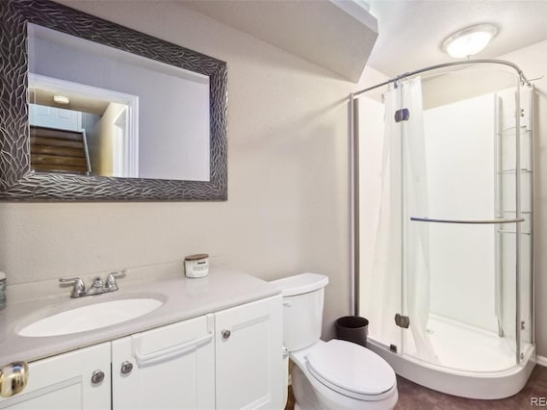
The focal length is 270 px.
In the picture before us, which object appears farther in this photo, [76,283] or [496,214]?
[496,214]

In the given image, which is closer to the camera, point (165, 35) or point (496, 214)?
point (165, 35)

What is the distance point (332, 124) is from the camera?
2.15m

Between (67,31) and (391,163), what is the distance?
76.2 inches

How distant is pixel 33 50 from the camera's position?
3.62 feet

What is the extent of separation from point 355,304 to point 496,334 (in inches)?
44.8

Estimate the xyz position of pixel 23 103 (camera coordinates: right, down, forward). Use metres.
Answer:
(-0.94, -0.38, 1.08)

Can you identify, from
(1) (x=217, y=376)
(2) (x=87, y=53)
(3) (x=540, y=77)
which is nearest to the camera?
(1) (x=217, y=376)

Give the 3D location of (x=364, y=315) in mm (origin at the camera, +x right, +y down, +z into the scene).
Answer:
(754, 909, 2225)

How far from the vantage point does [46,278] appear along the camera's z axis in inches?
44.1

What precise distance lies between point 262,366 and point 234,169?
3.32ft

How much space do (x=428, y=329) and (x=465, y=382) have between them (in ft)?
1.93

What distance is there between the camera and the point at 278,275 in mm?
1807

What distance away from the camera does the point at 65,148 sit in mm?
1164

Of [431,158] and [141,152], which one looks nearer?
[141,152]

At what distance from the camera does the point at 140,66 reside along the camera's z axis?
4.37 feet

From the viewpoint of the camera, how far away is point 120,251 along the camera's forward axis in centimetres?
127

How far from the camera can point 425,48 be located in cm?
212

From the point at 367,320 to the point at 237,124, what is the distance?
1716 millimetres

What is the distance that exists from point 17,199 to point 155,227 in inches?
19.6

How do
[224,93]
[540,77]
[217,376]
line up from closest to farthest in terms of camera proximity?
[217,376], [224,93], [540,77]

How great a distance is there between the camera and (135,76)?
1.33m

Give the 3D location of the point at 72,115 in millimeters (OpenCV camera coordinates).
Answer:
(-839, -378, 1187)
